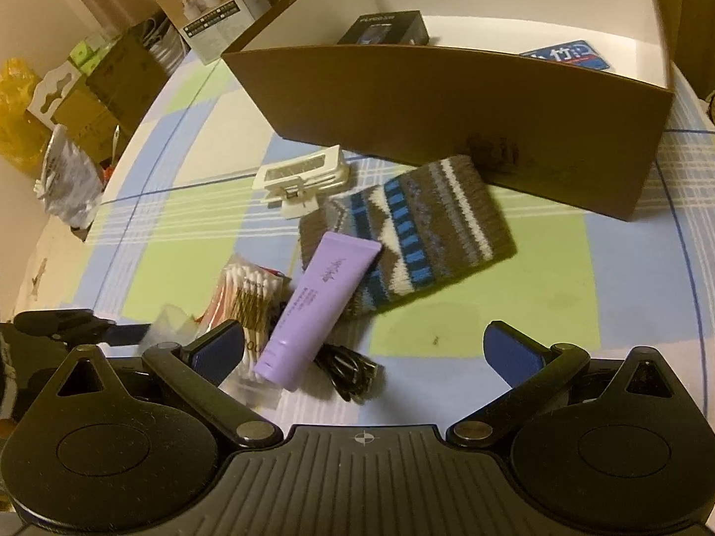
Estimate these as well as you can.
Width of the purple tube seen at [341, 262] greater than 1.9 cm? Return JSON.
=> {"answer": true}
